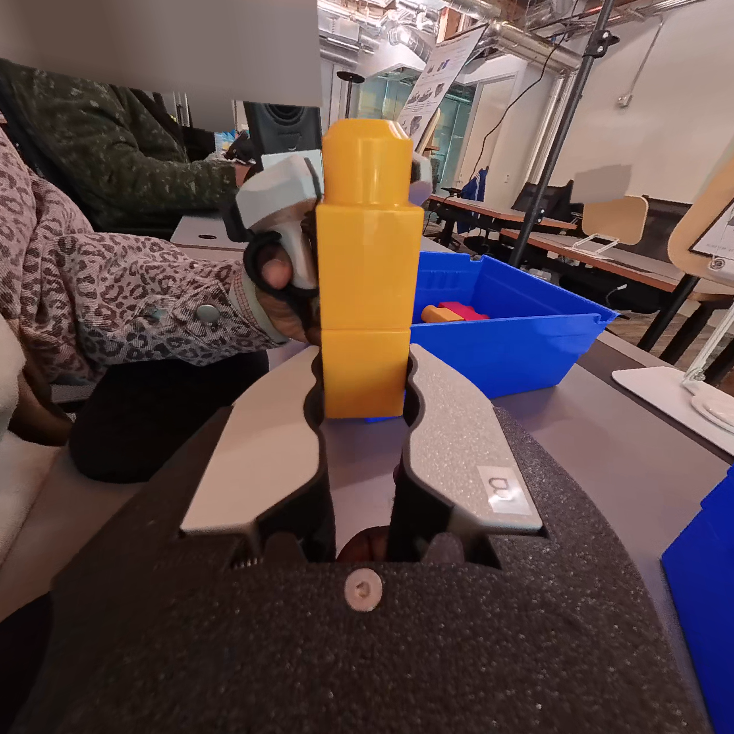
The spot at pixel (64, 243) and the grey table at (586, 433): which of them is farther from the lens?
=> It's the grey table at (586, 433).
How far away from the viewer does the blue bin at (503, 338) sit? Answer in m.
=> About 0.281m from the camera.
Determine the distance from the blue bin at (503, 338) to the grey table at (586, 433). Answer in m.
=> 0.144m
